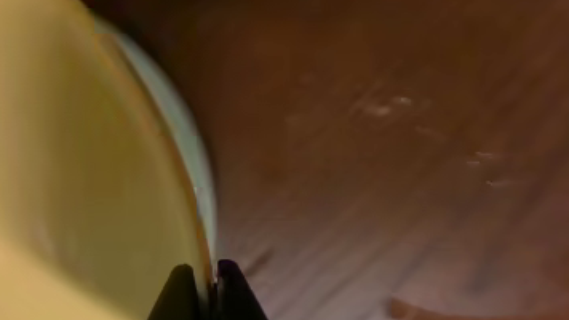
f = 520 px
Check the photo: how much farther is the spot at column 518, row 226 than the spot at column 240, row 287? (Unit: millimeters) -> 140 millimeters.
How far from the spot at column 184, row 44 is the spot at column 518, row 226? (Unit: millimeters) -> 151 millimeters.
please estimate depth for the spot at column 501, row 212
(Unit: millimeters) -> 223 millimeters.
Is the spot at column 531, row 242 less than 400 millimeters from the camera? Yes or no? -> Yes.
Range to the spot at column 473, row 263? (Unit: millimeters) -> 225 millimeters.
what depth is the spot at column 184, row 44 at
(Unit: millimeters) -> 208 millimeters.
